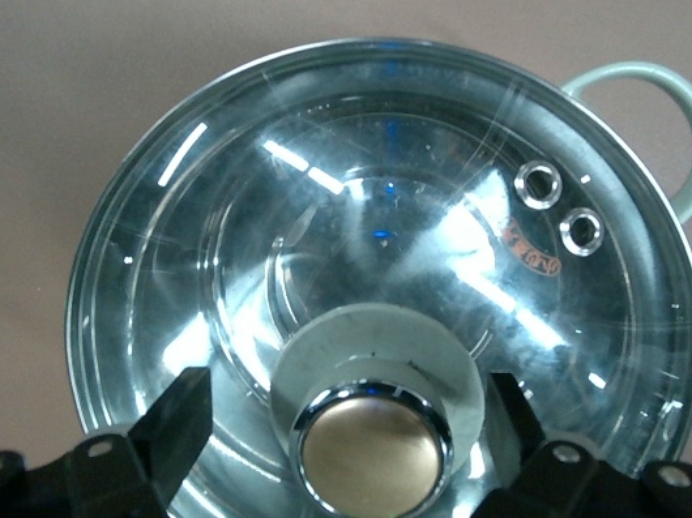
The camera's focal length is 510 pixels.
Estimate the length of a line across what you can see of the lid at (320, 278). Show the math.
True span ≈ 22.4 cm
Edge pixels: (67, 312), (681, 230)
Apparent span = √((681 − 67)² + (312 − 230)²) = 619 px
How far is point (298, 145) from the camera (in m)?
0.23
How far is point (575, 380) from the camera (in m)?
0.22
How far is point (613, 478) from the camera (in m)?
0.11
